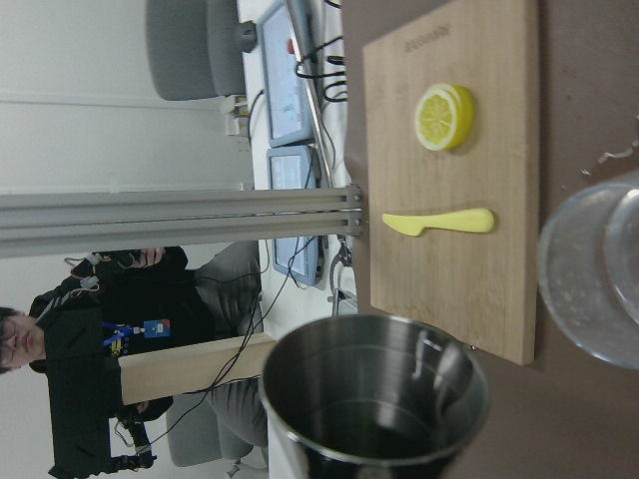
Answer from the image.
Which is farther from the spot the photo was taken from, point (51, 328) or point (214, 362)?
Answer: Point (214, 362) is the more distant one.
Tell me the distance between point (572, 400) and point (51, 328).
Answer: About 103.7 cm apart.
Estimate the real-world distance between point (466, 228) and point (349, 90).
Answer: Just about 30.1 cm.
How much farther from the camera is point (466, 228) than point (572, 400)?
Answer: 6.3 cm farther.
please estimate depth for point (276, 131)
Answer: Its depth is about 107.8 cm.
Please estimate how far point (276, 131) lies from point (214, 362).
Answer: They're about 60.8 cm apart.
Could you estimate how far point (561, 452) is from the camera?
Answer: The depth is 40.4 cm.
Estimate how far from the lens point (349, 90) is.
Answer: 65.5 cm from the camera.
